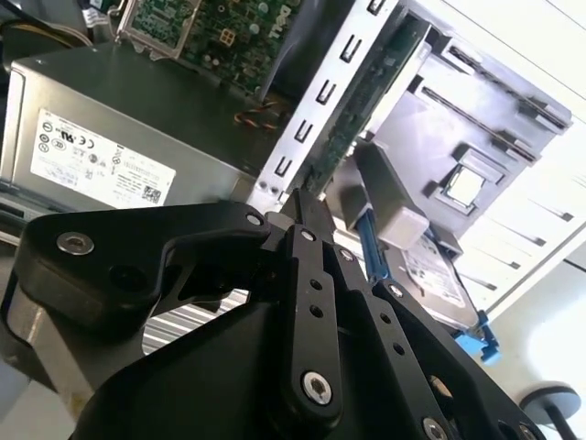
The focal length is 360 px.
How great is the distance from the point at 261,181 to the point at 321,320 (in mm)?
128

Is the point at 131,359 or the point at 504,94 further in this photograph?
the point at 504,94

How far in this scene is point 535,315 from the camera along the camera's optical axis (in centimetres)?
161.8

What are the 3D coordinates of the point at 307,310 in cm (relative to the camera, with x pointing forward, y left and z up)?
(8.0, -0.3, -2.0)

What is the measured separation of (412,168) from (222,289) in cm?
30.9

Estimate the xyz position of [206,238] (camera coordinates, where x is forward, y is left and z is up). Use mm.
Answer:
(94, 22, -5)

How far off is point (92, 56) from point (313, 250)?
0.218m

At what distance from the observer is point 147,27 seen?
29.5cm

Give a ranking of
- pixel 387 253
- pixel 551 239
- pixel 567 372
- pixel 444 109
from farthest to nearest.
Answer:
pixel 567 372
pixel 551 239
pixel 444 109
pixel 387 253

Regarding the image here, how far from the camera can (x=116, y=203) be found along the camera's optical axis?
0.224 meters

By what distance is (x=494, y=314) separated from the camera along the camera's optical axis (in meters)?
0.484

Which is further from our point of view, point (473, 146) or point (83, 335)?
point (473, 146)

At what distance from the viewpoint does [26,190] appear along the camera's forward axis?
0.220 metres

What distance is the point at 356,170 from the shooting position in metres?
0.371

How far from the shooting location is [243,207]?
0.116 meters

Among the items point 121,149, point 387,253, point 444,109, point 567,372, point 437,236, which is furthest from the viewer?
point 567,372

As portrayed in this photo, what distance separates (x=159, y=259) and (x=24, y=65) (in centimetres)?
17.6

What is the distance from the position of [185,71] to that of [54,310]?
281 millimetres

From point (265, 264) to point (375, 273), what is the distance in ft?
0.642

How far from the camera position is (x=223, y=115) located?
0.887 ft

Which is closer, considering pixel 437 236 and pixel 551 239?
pixel 437 236

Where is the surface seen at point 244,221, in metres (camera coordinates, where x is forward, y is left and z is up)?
(0.108, 0.014, -0.001)

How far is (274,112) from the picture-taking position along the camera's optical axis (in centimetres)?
29.1
